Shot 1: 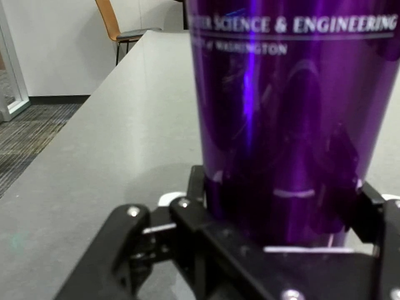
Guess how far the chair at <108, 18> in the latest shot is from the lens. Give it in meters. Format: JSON {"answer_m": 2.534}
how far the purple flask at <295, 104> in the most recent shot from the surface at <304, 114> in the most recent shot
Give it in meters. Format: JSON {"answer_m": 0.004}
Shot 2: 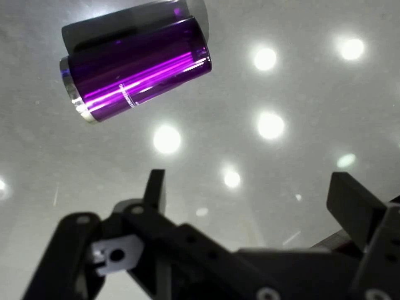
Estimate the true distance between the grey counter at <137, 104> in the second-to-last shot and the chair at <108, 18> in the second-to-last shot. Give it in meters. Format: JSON {"answer_m": 2.353}
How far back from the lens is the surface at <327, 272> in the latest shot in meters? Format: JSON {"answer_m": 0.089}
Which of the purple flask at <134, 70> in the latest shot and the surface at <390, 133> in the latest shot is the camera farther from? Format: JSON {"answer": "surface at <390, 133> in the latest shot"}
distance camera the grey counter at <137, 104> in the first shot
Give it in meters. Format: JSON {"answer_m": 0.498}
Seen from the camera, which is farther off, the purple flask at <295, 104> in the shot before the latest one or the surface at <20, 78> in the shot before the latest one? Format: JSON {"answer": "surface at <20, 78> in the shot before the latest one"}
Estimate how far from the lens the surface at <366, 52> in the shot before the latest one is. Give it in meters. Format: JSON {"answer_m": 0.084}
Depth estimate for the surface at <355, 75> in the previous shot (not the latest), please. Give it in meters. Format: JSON {"answer_m": 0.087}
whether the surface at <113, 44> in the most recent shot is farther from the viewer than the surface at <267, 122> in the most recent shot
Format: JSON {"answer": false}
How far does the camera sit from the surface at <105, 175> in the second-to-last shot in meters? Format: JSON {"answer_m": 0.310}
